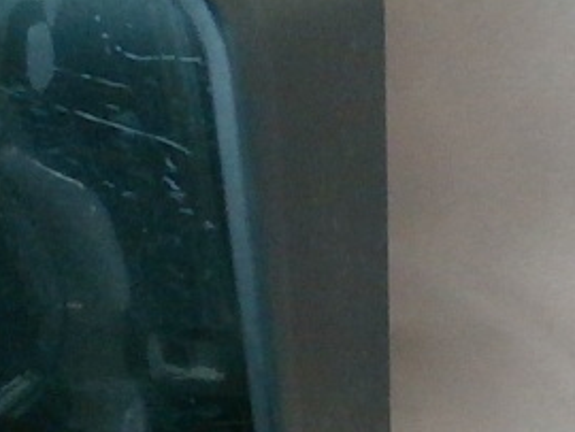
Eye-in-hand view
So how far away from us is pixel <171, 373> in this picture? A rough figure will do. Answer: 28 cm
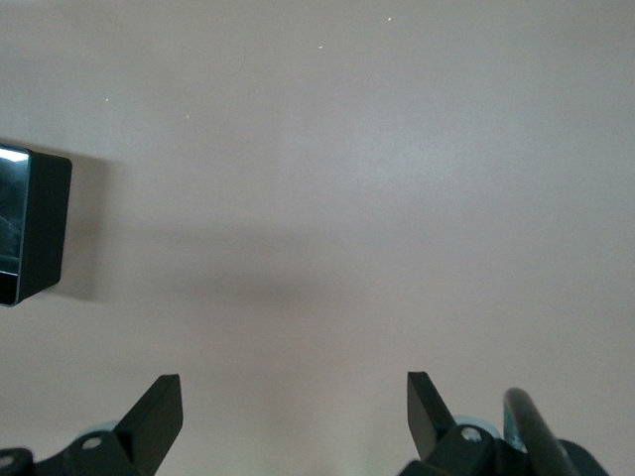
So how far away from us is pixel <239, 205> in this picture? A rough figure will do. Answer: 64 cm
